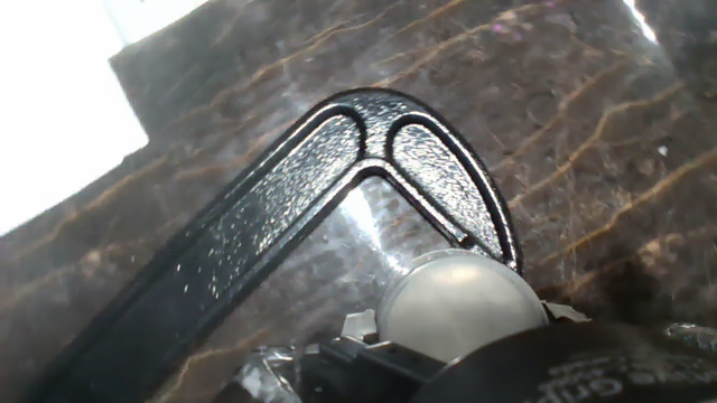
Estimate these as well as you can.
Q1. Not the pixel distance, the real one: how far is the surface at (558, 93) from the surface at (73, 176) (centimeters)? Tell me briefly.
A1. As the crow flies, the surface at (558, 93) to the surface at (73, 176) is 26.6 centimetres.

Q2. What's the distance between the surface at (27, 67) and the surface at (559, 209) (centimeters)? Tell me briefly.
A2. The surface at (559, 209) lies at a distance from the surface at (27, 67) of about 30.2 centimetres.

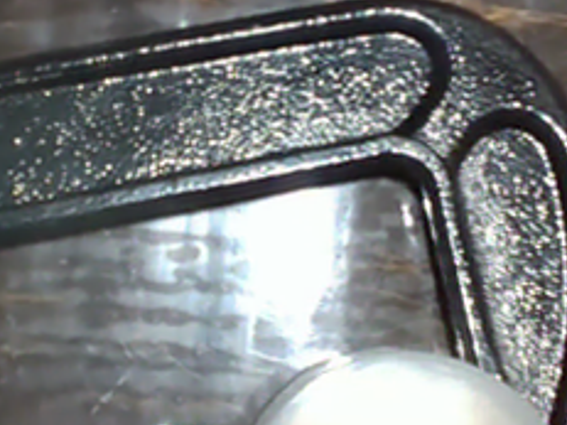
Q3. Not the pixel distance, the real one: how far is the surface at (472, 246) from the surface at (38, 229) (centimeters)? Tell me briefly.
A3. As the crow flies, the surface at (472, 246) to the surface at (38, 229) is 11.3 centimetres.

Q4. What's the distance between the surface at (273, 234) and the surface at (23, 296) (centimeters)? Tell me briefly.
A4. The surface at (23, 296) lies at a distance from the surface at (273, 234) of about 6.9 centimetres.

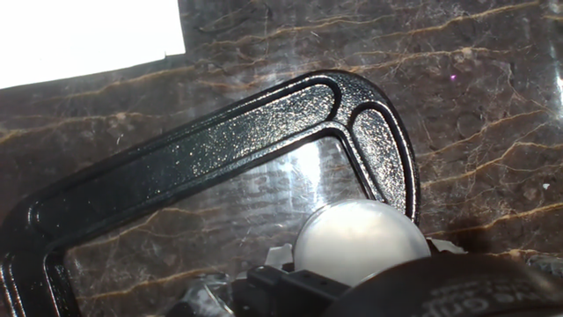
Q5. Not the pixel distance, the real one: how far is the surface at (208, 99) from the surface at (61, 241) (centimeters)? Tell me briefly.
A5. As the crow flies, the surface at (208, 99) to the surface at (61, 241) is 14.1 centimetres.

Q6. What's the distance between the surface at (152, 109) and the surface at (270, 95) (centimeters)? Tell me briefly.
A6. The surface at (270, 95) lies at a distance from the surface at (152, 109) of about 8.9 centimetres.

